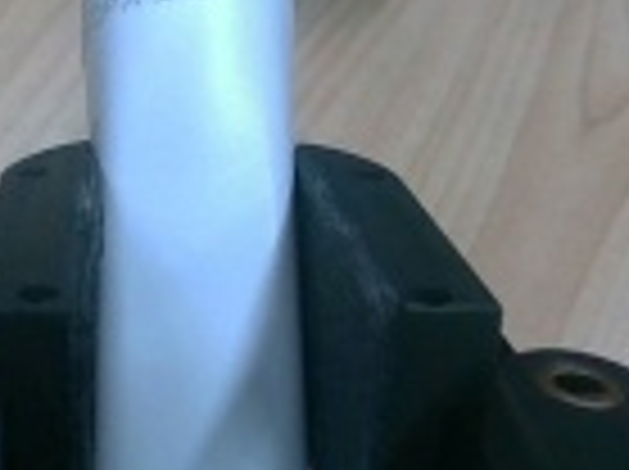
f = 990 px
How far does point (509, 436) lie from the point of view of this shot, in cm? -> 7.5cm.
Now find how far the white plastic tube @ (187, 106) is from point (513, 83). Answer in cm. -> 13.2cm.
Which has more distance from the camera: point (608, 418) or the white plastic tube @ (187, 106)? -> The white plastic tube @ (187, 106).
